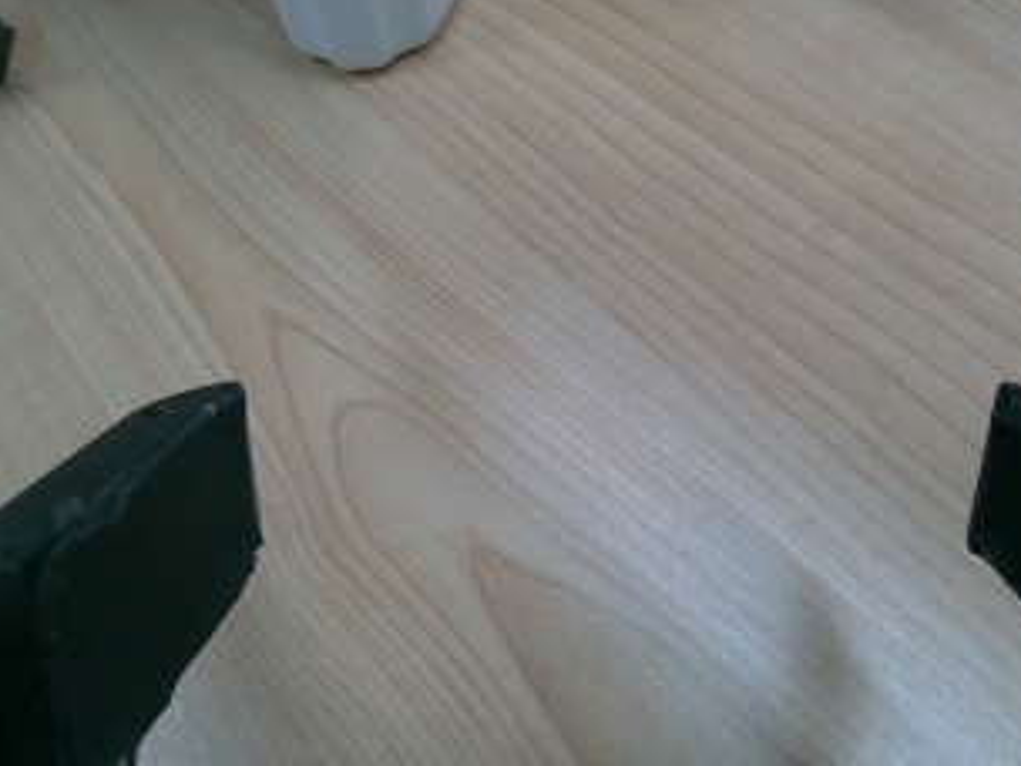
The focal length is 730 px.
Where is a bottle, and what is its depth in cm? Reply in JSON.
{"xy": [361, 8], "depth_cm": 18.9}
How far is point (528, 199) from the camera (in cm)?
17.8
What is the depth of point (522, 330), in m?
0.159
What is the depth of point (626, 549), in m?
0.135
